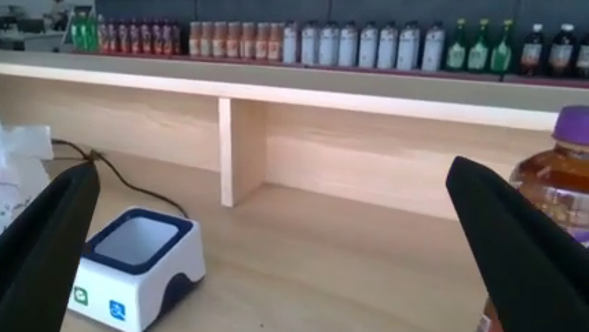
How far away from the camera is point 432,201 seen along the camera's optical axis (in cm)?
60.0

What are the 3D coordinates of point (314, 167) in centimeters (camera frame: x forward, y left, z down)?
(65.9, -2.7, 0.4)

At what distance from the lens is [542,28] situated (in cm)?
188.3

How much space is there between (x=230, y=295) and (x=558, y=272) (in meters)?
0.388

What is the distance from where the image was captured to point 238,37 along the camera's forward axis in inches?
87.57

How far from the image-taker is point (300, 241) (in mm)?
540

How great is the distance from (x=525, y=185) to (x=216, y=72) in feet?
1.535

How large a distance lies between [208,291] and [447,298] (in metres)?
0.237

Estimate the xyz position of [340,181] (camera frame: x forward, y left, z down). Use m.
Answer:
(0.650, -0.064, 0.024)

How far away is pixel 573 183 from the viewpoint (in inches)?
10.89

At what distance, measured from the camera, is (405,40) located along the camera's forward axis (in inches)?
74.36

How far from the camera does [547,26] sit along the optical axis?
1877 mm

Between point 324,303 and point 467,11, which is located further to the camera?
point 467,11

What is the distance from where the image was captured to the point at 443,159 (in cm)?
57.6

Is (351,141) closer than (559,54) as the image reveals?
Yes

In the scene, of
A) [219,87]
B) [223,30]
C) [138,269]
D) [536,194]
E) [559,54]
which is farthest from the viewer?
[223,30]

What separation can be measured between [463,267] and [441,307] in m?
0.076

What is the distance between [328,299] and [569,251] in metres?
0.370

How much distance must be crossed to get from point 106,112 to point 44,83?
0.548 feet

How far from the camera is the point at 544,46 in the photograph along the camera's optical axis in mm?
1748

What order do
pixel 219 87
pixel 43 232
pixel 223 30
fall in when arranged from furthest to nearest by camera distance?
pixel 223 30
pixel 219 87
pixel 43 232

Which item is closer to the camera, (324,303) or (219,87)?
(324,303)

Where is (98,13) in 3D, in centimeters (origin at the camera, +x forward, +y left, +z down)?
(269.3, 120.2, -93.7)
